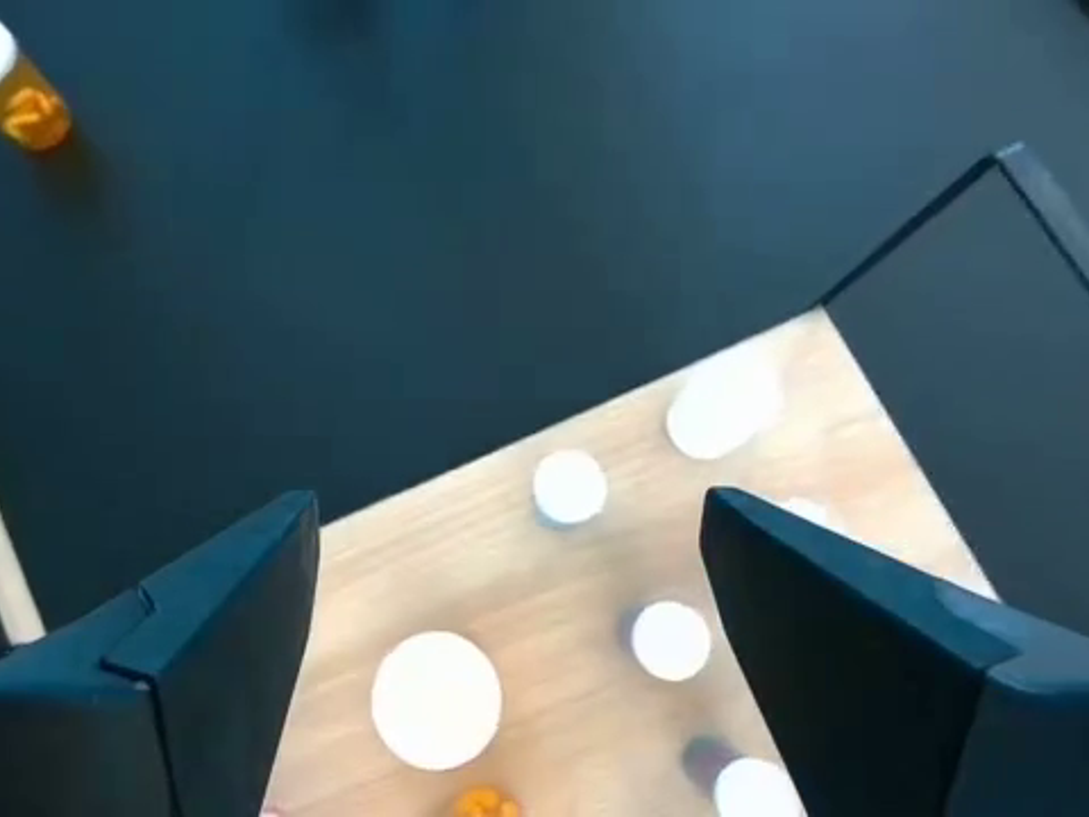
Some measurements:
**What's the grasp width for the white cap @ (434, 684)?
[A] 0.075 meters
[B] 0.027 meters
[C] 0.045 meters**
[C] 0.045 meters

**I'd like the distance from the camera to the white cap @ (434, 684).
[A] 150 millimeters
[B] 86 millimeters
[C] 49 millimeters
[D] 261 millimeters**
[D] 261 millimeters

